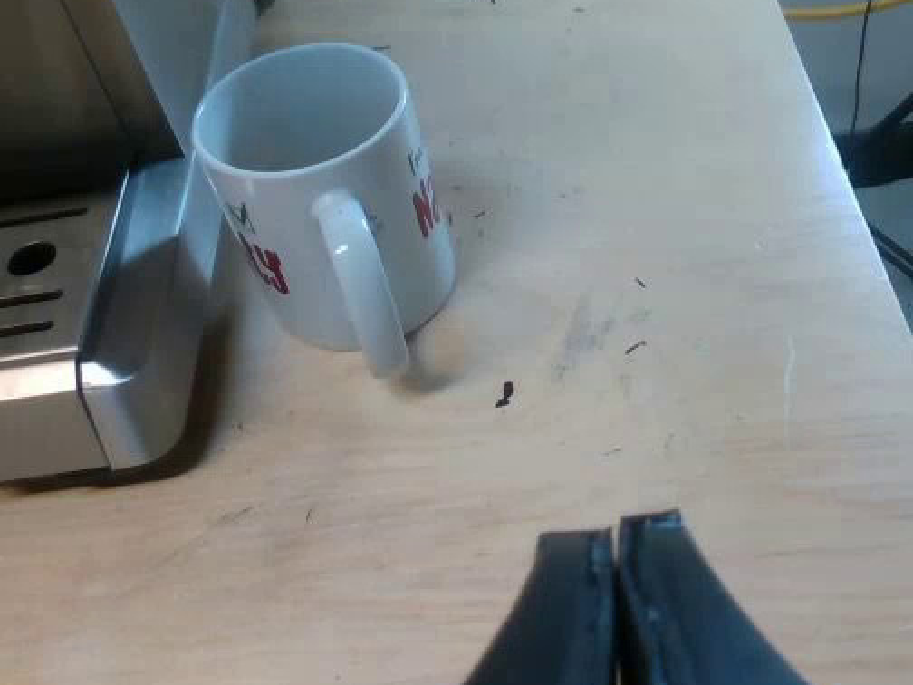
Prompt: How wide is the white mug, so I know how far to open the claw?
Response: 7.6 cm

